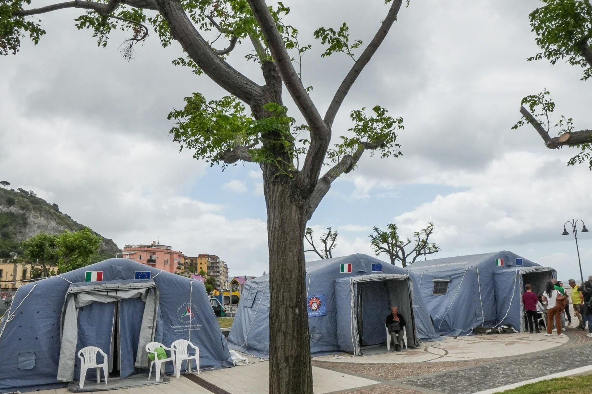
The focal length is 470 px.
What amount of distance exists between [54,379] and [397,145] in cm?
996

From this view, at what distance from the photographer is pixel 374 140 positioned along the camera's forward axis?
16.3ft

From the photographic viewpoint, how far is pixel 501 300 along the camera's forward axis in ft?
59.7

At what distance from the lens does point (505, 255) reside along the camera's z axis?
1864 centimetres

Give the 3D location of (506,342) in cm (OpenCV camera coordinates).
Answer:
(690, 471, 1475)

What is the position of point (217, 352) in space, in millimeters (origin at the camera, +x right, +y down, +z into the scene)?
(-2038, 4172, 12985)

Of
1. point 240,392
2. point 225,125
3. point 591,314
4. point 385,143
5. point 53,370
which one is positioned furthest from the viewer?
point 591,314

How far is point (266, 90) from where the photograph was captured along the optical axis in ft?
12.8

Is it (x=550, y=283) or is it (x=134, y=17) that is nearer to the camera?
(x=134, y=17)

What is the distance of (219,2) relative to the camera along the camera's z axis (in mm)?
5367

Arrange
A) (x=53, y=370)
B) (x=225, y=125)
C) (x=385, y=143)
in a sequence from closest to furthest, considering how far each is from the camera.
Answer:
(x=225, y=125)
(x=385, y=143)
(x=53, y=370)

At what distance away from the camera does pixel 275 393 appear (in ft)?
11.0

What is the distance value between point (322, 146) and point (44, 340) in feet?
33.9

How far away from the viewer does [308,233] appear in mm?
46530

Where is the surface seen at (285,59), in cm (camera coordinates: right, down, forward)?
(-6, -102, 339)

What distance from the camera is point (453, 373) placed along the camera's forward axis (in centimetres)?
1004

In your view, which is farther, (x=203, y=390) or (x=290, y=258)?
(x=203, y=390)

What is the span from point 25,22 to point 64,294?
7761 millimetres

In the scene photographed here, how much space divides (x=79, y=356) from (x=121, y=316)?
124 centimetres

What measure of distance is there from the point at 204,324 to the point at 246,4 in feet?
32.3

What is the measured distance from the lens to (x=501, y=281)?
60.0 ft

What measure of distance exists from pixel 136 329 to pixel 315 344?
5.32 meters

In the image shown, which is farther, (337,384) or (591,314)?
(591,314)
